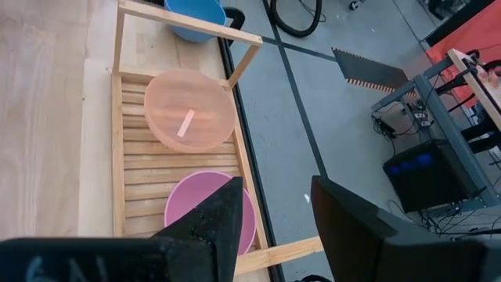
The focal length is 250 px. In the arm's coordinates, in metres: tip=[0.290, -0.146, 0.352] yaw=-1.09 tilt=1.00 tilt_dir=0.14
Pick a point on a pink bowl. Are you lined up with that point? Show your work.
Pink bowl: pixel (200, 183)
Spot straight below the gripper: (148, 266)
Offset right in the image ≈ 0.050 m
Offset up in the image ≈ 0.124 m
Image right, in the arm's axes = (cos(yaw), sin(yaw)) = (cos(-1.09), sin(-1.09)) = (0.462, -0.887)
Image up, in the arm's axes = (-sin(yaw), cos(yaw)) = (0.887, 0.462)
Move = offset right × image right + offset up × image up = 0.050 × (0.462, -0.887) + 0.124 × (0.887, 0.462) = (0.133, 0.013) m
New position = tip + move = (0.290, -0.146) + (0.133, 0.013) = (0.423, -0.133) m
Length of the move = √(0.133² + 0.013²) = 0.134 m
Lined up (within 0.02 m)? 0.134 ≥ 0.02, so no
